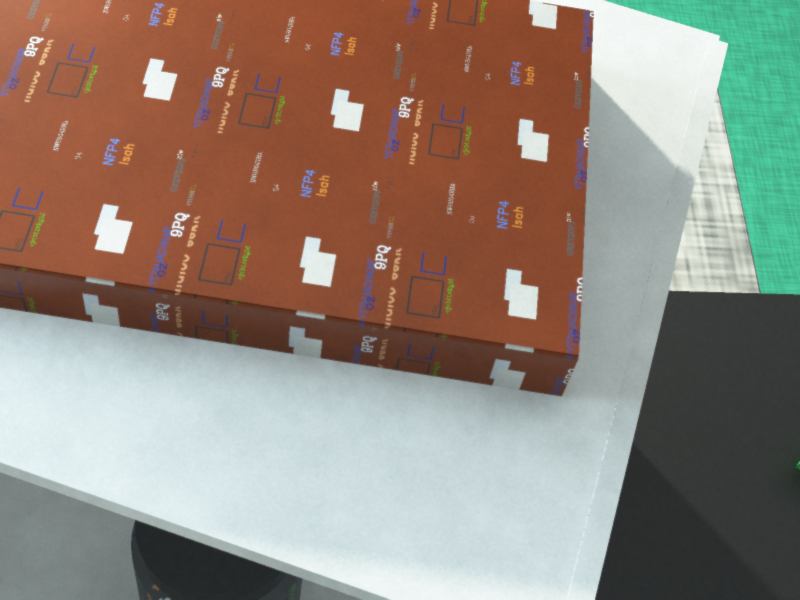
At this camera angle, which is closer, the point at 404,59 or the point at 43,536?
the point at 404,59

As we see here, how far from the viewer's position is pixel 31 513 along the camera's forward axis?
63.0 cm

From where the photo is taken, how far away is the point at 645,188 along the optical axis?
44.7cm

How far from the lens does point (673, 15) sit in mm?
1991

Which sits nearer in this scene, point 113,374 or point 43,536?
point 113,374

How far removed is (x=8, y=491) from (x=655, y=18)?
0.393m

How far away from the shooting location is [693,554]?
666mm

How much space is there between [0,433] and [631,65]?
0.270 meters

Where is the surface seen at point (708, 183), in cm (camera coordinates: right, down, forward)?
(20.2, -7.6, 81.4)

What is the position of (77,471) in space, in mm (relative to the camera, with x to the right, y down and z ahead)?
(-94, 50, 364)

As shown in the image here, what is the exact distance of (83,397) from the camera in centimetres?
37.7

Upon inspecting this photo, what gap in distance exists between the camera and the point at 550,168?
0.416 meters

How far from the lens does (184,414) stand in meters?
0.377

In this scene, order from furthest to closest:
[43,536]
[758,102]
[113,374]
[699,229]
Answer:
[758,102] > [699,229] > [43,536] > [113,374]

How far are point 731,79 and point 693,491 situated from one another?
1.363 meters

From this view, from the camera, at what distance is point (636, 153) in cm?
45.6

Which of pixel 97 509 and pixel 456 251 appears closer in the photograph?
pixel 456 251

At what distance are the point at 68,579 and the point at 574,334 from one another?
34.3cm

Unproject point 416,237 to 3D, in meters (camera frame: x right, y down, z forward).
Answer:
(0.005, -0.020, 0.394)

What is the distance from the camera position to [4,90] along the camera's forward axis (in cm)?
40.9

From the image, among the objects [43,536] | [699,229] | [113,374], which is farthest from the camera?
[699,229]

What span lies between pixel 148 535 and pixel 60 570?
0.163 meters

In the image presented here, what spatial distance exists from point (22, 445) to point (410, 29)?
0.646ft
